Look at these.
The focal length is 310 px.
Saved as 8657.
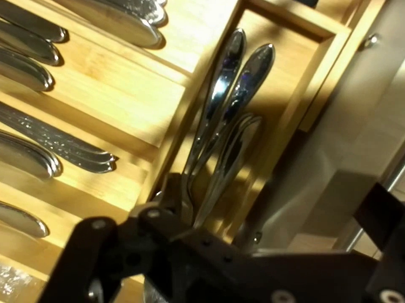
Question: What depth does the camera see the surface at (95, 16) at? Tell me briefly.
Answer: The surface at (95, 16) sits about 202 millimeters away.

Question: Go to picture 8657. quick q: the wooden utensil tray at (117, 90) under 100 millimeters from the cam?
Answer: no

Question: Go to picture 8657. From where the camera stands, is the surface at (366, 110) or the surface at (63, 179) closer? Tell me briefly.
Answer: the surface at (366, 110)

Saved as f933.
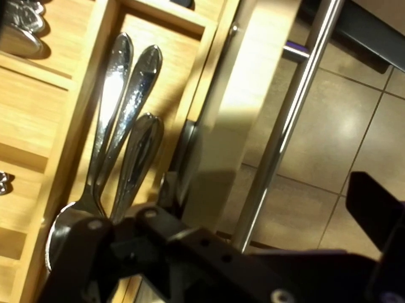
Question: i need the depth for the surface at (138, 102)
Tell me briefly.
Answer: Close to 207 millimeters.

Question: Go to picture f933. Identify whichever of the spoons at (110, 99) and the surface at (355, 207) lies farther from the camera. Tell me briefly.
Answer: Probably the spoons at (110, 99).

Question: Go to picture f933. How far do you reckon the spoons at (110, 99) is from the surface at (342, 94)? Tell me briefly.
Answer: The distance is about 883 millimeters.

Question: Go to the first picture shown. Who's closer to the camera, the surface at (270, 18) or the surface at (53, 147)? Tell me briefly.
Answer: Closer: the surface at (270, 18)

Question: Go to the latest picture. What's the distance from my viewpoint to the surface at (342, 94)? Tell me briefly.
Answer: Somewhere near 931 millimeters.

